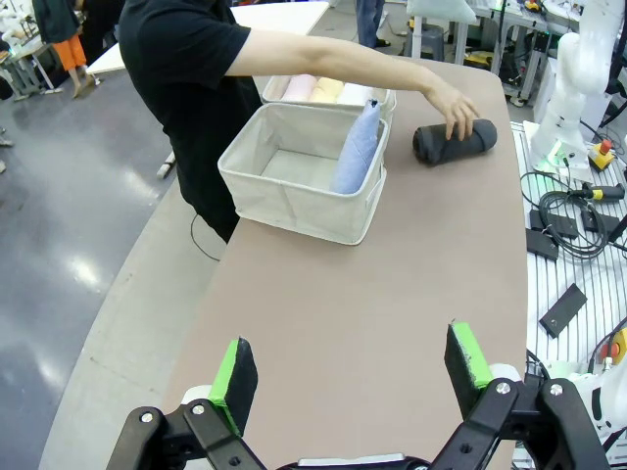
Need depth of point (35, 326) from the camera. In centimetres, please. Maybe 164 cm.
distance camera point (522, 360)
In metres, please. It's roughly 0.51 m from the lens.
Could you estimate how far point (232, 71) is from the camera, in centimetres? Close to 58 cm.
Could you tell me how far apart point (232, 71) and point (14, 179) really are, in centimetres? I'd say 338 cm.
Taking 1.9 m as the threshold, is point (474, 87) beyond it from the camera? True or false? false
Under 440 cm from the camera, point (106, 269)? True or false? true
